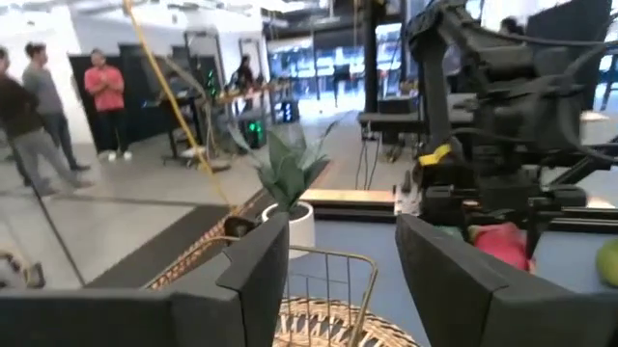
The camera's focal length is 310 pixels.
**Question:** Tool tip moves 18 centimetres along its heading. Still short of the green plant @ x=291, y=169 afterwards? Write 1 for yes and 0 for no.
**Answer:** 1

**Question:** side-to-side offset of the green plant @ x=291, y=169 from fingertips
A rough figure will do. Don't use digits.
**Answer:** left by four centimetres

